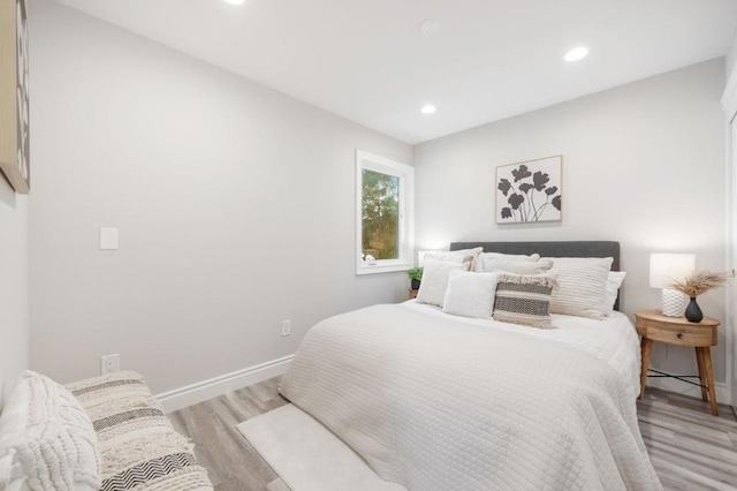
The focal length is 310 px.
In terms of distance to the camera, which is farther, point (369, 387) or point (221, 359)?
point (221, 359)

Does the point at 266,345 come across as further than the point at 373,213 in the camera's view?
No

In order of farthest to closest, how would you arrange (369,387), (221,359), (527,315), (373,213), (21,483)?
(373,213)
(221,359)
(527,315)
(369,387)
(21,483)

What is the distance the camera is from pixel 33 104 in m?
1.66

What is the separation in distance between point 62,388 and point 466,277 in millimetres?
2210

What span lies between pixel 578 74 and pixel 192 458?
3.35m

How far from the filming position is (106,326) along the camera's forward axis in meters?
1.89

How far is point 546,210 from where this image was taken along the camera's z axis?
3018 millimetres

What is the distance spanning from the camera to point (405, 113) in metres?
3.18

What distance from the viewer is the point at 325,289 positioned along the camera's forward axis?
3100 mm

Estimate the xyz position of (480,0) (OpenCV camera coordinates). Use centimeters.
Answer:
(62, -135, 173)

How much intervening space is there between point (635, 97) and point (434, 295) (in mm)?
2319

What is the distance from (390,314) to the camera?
2.25 metres

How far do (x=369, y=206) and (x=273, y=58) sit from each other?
184 centimetres

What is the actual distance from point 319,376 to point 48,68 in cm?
232

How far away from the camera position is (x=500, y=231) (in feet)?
10.9

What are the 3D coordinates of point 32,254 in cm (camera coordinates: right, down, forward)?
(-178, 5, 166)

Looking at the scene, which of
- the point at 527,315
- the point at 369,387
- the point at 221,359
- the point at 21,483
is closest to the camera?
the point at 21,483

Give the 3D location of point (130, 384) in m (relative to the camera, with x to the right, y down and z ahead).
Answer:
(-1.10, 0.64, 1.44)

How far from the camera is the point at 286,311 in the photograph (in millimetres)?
2793

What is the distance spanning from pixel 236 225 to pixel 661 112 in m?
3.47

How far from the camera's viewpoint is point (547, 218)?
9.86ft

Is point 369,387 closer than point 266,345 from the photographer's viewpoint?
Yes
